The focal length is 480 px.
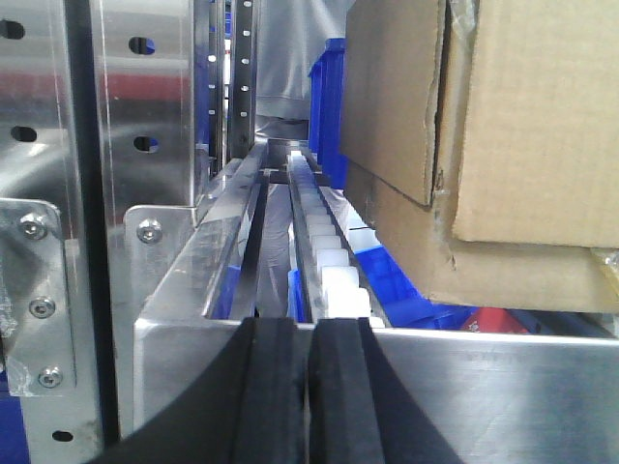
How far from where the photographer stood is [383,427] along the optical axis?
2.69 inches

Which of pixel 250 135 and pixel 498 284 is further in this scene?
pixel 250 135

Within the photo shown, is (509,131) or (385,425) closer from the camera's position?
(385,425)

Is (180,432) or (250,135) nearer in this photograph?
(180,432)

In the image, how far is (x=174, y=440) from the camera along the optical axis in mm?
63

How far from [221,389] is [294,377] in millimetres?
12

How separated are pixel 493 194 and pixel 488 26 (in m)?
0.073

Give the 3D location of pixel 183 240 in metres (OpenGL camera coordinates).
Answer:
(-0.066, -0.017, -0.276)

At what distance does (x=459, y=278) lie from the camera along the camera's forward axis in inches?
9.43

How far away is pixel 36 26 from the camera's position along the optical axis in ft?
0.745

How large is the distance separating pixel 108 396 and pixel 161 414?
270 mm

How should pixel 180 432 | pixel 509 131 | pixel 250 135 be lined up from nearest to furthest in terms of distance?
pixel 180 432, pixel 509 131, pixel 250 135

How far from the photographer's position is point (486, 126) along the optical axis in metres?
0.213

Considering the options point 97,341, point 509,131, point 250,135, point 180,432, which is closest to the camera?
point 180,432

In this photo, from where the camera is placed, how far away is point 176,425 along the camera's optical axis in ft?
0.216

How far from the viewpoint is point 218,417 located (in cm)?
6.8

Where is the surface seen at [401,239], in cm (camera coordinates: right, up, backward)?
(6.2, -1.7, -28.6)

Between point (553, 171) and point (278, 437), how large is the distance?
20.0 centimetres

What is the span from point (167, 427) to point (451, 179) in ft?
0.617

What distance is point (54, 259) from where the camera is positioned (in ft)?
0.862

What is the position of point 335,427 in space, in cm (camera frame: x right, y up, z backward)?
(0.5, -3.0, -6.7)

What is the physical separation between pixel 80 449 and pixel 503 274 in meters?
0.273

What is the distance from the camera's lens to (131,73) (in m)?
0.238
